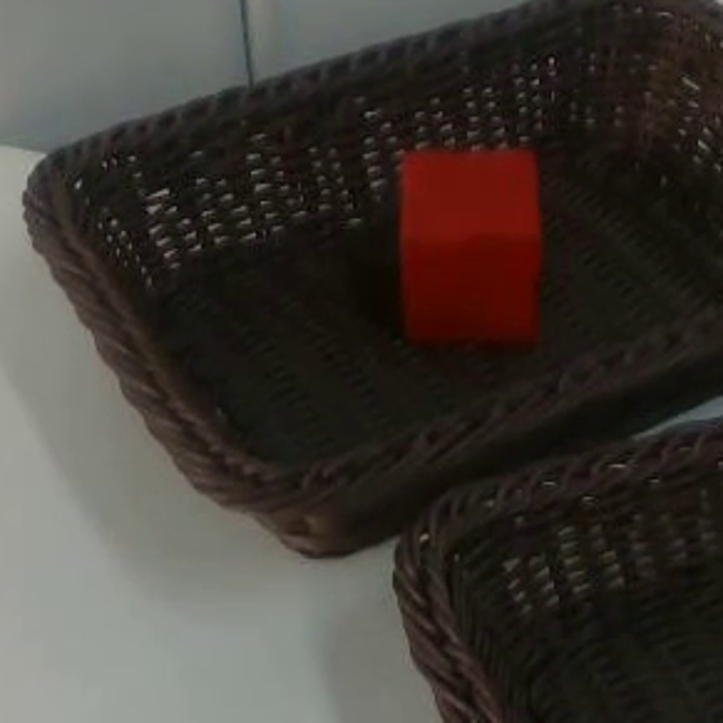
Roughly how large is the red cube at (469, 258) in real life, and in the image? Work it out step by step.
True size: about 6.8 cm
Opposite edges: (469, 150), (469, 341)
Apparent size = 341 - 150 = 191 px
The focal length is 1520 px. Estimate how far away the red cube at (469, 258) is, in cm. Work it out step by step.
Distance = focal length * true size / apparent size = 1520 * 6.8 / 191 = 54.1 cm
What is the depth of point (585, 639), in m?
0.490
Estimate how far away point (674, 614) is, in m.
0.499
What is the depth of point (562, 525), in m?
0.476
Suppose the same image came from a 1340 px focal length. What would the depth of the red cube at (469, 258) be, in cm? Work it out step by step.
Distance = focal length * true size / apparent size = 1340 * 6.8 / 191 = 47.7 cm
